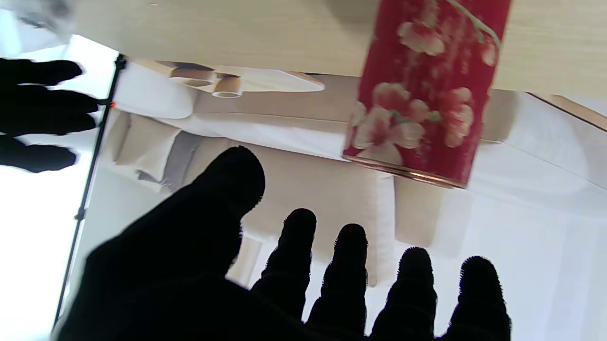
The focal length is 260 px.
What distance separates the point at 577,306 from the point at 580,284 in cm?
3.4

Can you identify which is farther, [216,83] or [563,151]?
[216,83]

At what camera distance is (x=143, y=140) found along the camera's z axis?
0.796m

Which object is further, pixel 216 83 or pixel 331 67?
pixel 216 83

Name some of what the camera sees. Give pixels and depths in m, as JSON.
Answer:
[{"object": "light wood tabletop", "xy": [213, 33], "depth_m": 0.445}]

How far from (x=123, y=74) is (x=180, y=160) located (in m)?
0.352

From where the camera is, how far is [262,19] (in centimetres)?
35.8

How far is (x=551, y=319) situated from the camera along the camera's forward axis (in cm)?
39.1

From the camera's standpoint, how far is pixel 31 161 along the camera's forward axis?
0.196 m

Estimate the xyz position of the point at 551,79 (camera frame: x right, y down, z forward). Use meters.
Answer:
(0.299, -0.114, 0.316)

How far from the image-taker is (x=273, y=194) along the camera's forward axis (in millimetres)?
613

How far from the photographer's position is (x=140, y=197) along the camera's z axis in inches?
33.29

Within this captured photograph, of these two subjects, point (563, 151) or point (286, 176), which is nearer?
point (563, 151)

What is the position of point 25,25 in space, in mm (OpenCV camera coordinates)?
(-319, -164, 282)

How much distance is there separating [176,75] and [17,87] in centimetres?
59.1

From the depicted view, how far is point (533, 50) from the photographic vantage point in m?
0.272

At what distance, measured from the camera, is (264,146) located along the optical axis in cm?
64.7

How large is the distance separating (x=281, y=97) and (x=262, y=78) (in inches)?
2.63
